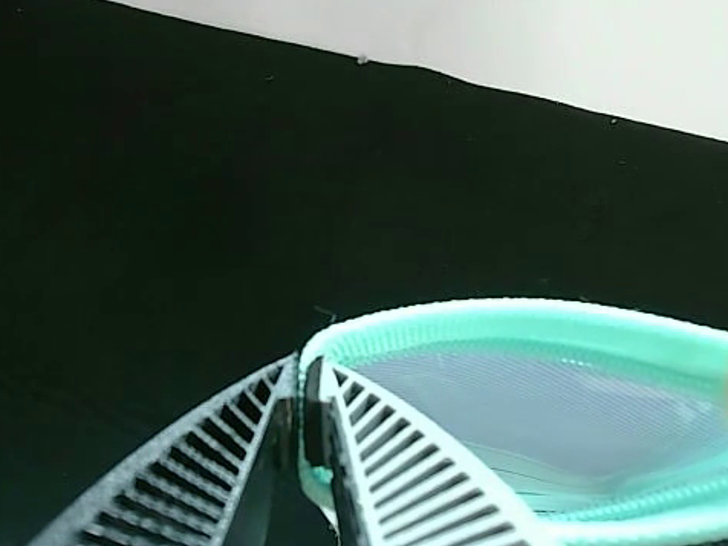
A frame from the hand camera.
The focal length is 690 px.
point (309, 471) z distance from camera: 129mm.
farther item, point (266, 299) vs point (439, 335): Point (266, 299).
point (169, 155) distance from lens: 487mm.
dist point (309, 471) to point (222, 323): 303mm.
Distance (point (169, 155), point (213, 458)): 414mm.
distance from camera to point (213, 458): 105mm.
